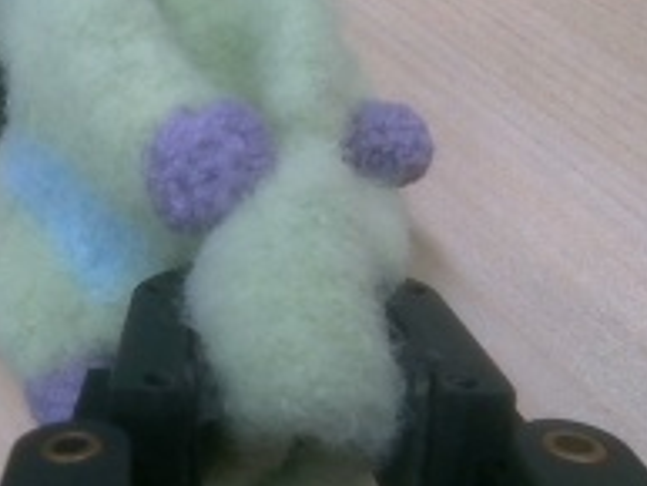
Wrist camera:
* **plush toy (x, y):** (x=206, y=212)
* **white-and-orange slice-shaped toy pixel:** not in this picture
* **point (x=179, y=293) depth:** 9 centimeters
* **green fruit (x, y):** not in frame
